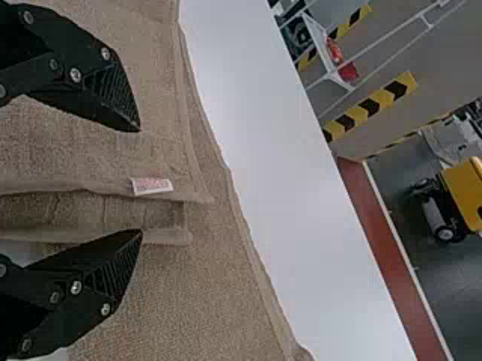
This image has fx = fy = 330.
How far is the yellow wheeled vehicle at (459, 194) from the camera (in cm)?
351.5
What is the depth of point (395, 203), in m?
3.283
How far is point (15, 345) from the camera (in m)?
0.114
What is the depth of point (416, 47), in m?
1.942
